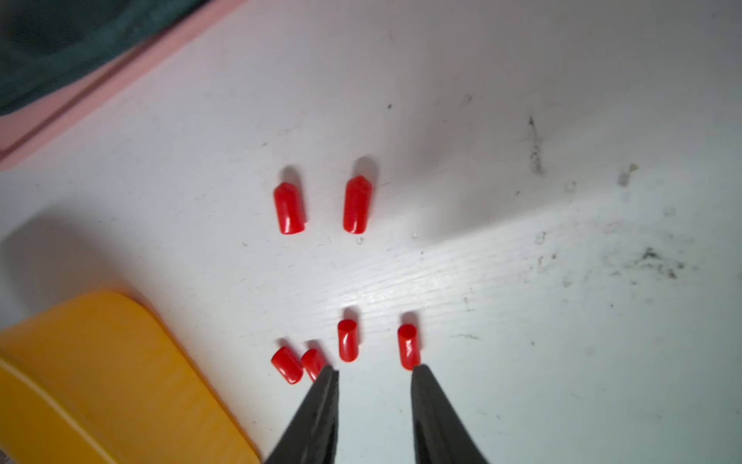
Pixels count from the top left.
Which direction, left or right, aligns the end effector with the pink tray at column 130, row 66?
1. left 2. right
1
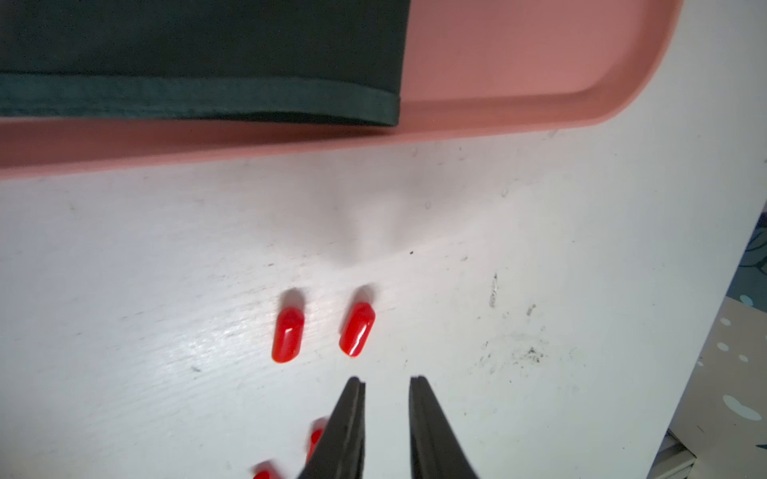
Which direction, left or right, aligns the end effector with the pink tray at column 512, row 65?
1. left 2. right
2
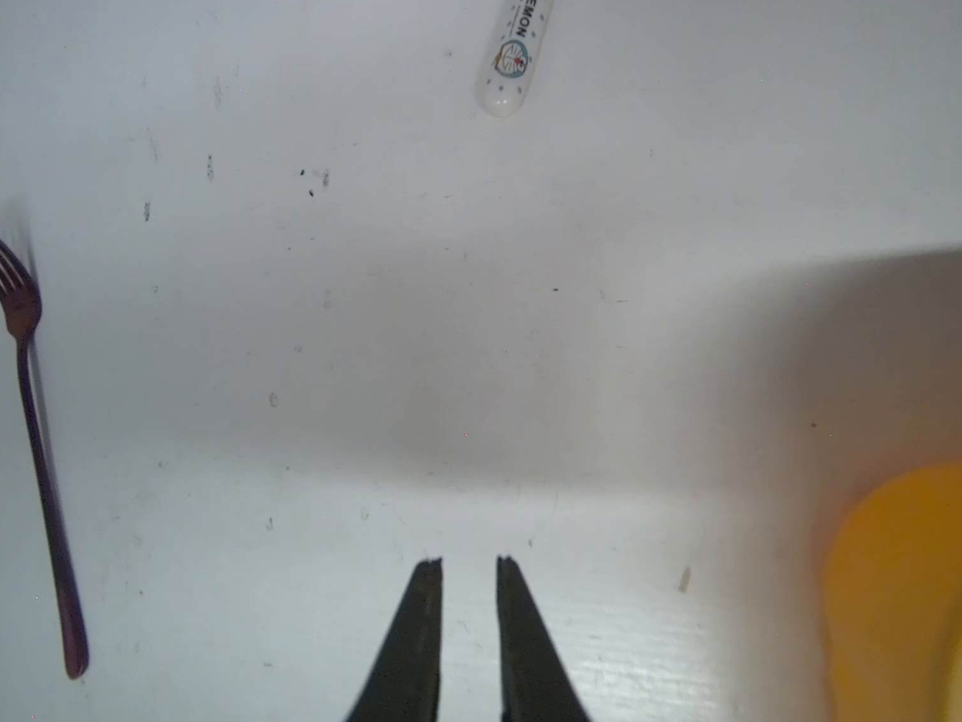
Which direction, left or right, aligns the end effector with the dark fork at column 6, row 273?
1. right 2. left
2
